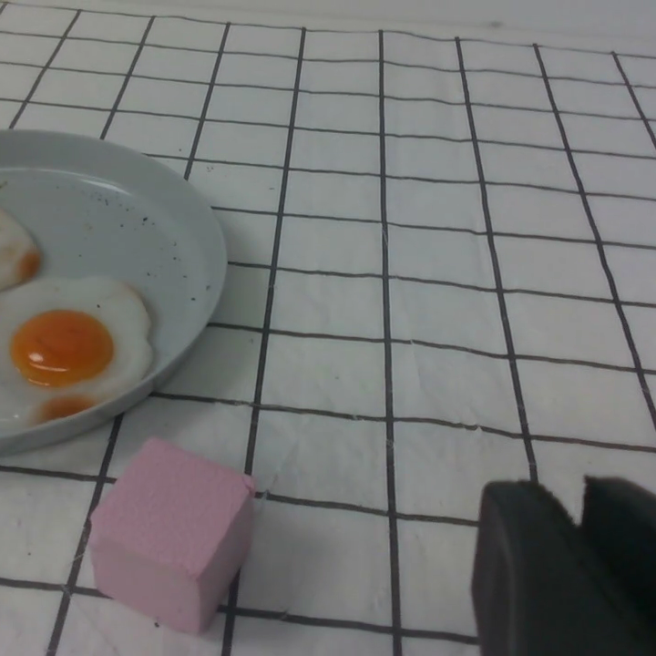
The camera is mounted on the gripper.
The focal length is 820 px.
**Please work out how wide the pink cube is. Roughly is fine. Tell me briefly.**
Something like 4cm.

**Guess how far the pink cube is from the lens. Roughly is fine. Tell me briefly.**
Approximately 22cm.

